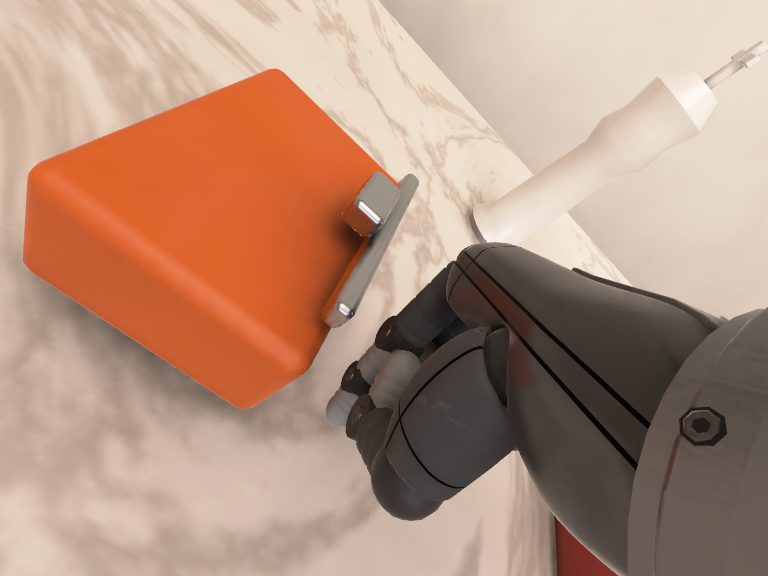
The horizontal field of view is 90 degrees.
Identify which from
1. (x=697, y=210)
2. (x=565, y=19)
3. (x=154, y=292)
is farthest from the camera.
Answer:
(x=697, y=210)

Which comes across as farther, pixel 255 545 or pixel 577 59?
pixel 577 59

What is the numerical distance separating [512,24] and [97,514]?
93.2 centimetres

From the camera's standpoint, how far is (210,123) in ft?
0.450

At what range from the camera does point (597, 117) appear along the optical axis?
2.664 feet

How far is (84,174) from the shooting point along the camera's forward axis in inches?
3.92

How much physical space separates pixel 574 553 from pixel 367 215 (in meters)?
0.259

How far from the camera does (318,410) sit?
0.195m

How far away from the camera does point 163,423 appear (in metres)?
0.150

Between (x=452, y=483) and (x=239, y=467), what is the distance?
114 millimetres

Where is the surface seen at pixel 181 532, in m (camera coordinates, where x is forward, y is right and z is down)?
(0.137, -0.073, 0.088)

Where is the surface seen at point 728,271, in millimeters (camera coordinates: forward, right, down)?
(937, 845, -40)

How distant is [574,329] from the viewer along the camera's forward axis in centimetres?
6.3

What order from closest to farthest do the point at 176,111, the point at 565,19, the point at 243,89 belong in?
the point at 176,111 < the point at 243,89 < the point at 565,19

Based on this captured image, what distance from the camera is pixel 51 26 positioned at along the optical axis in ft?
0.664

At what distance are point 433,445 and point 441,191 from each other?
366 millimetres

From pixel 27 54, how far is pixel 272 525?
249mm

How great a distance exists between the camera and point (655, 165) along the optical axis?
838 millimetres

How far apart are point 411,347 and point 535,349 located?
68mm

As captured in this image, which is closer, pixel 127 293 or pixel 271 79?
pixel 127 293

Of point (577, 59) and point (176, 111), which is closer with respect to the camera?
point (176, 111)

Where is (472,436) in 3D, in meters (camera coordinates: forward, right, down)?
(0.075, 0.017, 0.029)

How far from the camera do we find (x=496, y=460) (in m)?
0.079
